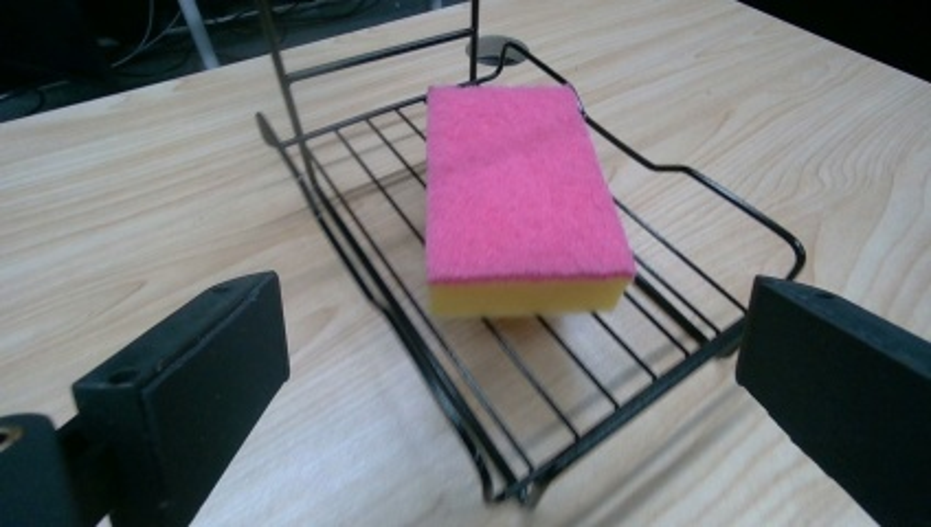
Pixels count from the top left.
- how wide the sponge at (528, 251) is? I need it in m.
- About 0.067 metres
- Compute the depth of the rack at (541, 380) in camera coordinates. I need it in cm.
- About 19.7 centimetres
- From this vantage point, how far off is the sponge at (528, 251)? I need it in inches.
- About 6.2 inches
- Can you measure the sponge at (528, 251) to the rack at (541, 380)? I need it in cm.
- About 6.7 centimetres
